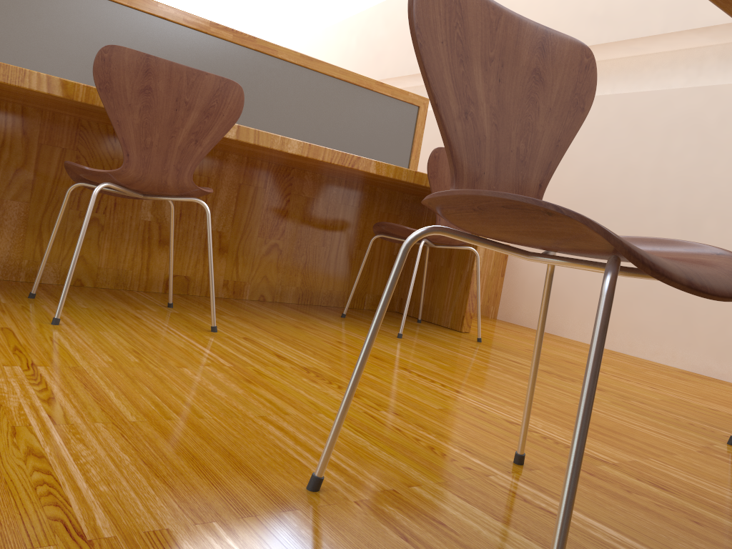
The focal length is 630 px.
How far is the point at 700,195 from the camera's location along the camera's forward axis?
269 centimetres

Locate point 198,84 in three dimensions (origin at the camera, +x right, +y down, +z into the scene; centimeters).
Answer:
(-43, -49, 164)

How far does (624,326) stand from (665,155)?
79 centimetres

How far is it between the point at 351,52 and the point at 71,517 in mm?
4736

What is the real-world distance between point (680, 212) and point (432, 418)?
2014 millimetres

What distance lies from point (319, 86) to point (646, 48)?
1663 millimetres

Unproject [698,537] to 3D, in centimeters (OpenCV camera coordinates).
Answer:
(46, 36, 88)

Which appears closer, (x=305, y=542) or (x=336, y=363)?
(x=305, y=542)

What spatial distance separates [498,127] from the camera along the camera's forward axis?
2.91ft

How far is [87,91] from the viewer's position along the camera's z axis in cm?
169

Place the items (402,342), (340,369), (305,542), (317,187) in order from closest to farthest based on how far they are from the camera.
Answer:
(305,542) → (340,369) → (402,342) → (317,187)

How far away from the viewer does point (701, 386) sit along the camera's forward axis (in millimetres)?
2290

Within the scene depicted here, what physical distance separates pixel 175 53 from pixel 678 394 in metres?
2.08

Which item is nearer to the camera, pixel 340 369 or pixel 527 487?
pixel 527 487

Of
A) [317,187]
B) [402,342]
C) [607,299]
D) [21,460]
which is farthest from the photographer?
[317,187]

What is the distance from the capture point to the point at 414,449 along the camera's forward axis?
1046mm

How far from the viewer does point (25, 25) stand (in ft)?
6.59

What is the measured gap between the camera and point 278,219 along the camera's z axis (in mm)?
2583

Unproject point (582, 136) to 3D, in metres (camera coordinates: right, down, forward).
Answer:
(1.09, -0.70, 3.19)

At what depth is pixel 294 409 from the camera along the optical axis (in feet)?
3.80

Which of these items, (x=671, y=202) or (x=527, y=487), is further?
(x=671, y=202)

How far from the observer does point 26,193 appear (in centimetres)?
204

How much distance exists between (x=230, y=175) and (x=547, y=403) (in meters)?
1.48
